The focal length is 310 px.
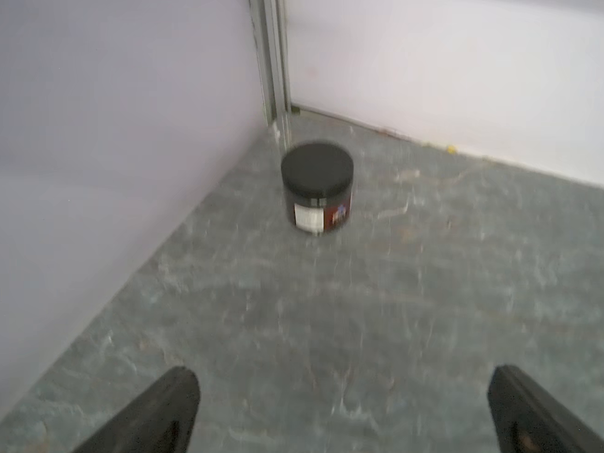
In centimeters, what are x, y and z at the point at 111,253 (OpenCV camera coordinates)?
(-16.4, 2.1, 29.4)

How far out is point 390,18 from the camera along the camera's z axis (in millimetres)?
340

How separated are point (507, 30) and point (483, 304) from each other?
270 millimetres

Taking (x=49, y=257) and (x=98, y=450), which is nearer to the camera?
(x=98, y=450)

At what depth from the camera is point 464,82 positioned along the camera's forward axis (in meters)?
0.35

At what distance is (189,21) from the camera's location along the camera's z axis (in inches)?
11.83

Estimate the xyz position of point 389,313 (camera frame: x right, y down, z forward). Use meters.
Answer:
(0.073, 0.067, 0.253)

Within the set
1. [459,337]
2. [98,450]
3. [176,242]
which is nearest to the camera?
[98,450]

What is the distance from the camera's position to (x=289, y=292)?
272 millimetres

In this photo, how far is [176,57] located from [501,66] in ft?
1.13

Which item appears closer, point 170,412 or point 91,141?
point 170,412

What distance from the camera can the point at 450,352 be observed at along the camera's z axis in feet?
0.76

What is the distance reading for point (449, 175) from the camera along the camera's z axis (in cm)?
35.6

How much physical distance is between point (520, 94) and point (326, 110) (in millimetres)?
249

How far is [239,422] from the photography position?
8.49 inches

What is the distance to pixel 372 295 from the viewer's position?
26.5cm

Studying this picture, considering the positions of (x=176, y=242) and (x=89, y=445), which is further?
(x=176, y=242)

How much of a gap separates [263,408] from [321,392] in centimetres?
4.0

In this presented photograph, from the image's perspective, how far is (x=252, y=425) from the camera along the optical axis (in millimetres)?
214

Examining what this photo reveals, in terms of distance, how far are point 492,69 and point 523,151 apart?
0.11 metres

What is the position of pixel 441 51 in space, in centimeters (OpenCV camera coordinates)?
(16.5, -19.3, 33.8)

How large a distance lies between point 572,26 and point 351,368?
37.3 cm

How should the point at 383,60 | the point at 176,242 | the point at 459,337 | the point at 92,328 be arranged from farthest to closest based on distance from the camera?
1. the point at 383,60
2. the point at 176,242
3. the point at 92,328
4. the point at 459,337
